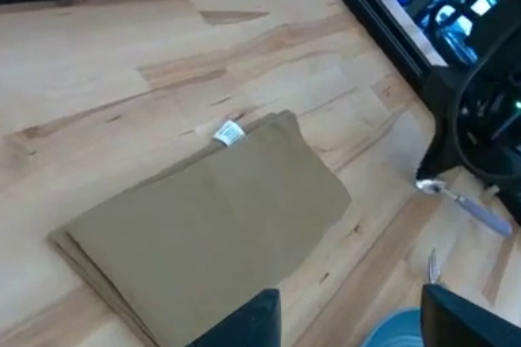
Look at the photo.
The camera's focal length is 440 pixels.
### Is the gripper's aim off the flat brown cloth seen at 209,232 by no more than 50 mm? Answer yes or no.
no

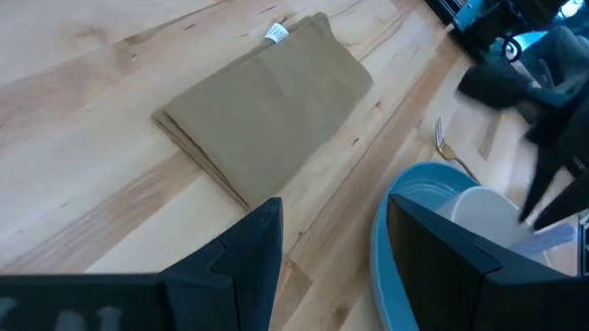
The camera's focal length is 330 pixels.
### Is the gripper's aim off the folded brown cloth seen at 271,105 by no more than 30 mm? Answer yes or no.
no

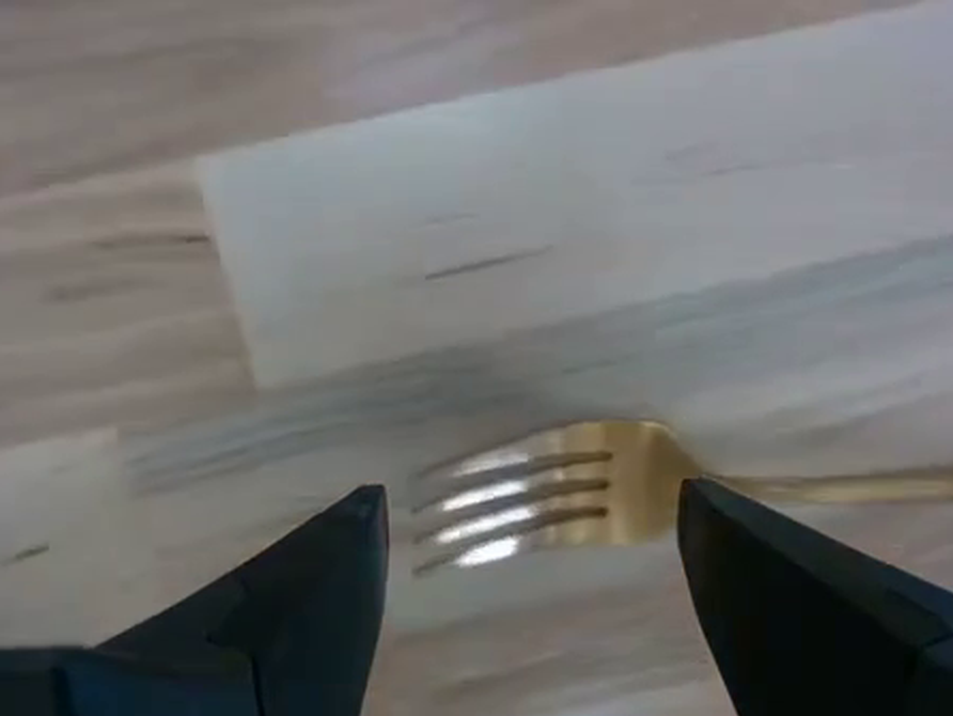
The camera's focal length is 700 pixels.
### Is the gripper's aim off the fork seen at 550,499 by no more than 27 mm? Answer yes or no.
yes

